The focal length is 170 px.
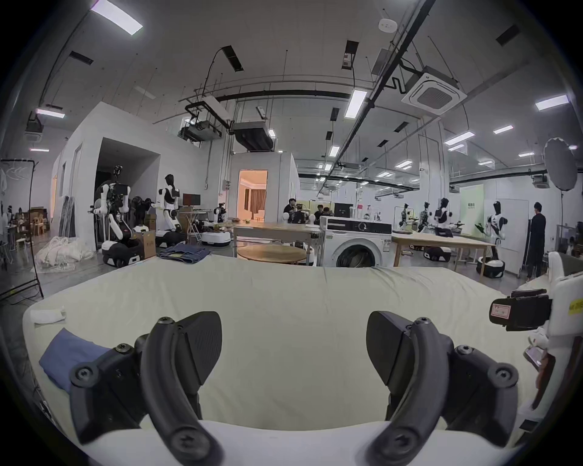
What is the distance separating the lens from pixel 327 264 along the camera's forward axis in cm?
139.6

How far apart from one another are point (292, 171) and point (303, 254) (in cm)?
577.6

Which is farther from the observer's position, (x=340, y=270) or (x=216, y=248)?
(x=216, y=248)

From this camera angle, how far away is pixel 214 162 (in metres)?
5.484

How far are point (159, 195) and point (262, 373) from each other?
378.2 cm

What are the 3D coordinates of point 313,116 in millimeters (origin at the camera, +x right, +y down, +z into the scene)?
(948, -5124, 6427)

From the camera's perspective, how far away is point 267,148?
19.241ft

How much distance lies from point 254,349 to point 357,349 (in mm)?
236

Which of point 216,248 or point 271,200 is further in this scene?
point 271,200

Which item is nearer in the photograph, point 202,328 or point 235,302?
point 202,328

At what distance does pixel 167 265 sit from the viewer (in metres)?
0.705

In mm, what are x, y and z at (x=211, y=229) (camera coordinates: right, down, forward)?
(-1863, -89, 3757)

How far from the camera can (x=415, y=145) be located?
5.700m

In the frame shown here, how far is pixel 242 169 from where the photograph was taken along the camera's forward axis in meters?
6.193

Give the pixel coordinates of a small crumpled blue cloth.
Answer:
(67, 356)

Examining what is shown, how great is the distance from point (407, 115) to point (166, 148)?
8623 mm

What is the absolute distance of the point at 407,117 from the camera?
5.003m

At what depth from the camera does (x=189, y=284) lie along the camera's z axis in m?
0.574
